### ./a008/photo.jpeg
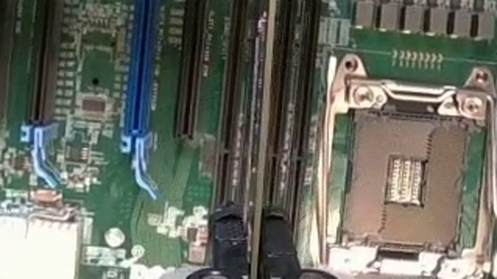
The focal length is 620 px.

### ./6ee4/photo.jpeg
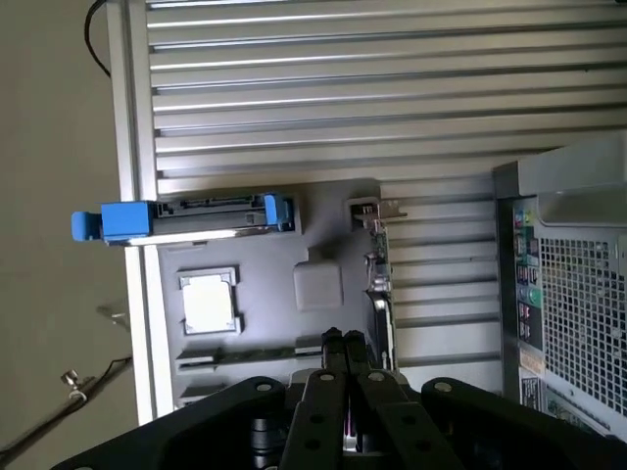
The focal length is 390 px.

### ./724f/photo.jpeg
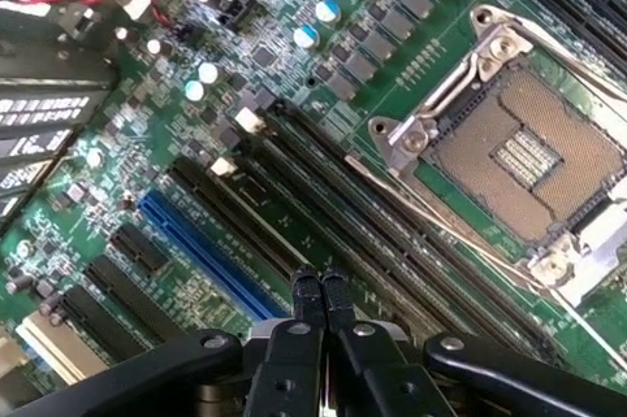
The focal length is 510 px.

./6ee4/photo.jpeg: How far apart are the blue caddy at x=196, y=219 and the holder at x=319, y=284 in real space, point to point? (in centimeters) About 8.1 cm apart.
